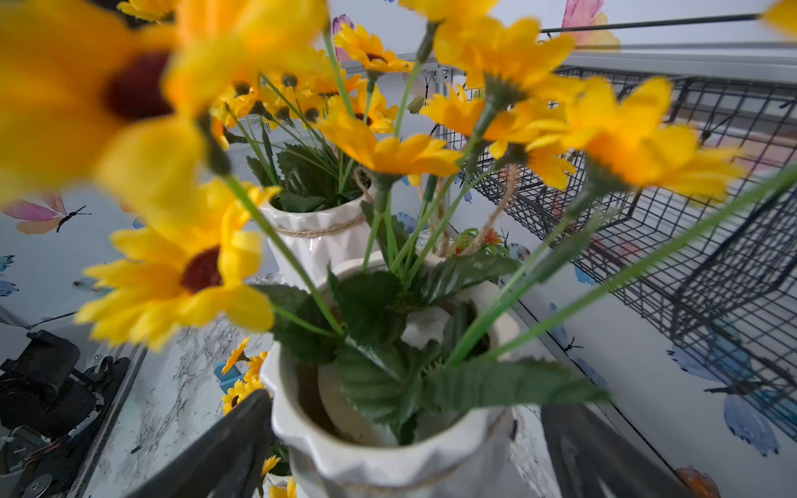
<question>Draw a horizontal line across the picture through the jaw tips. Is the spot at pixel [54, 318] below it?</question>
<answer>No</answer>
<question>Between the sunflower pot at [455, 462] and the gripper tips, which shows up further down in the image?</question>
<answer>The sunflower pot at [455, 462]</answer>
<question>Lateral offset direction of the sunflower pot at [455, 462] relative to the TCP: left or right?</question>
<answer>Right</answer>
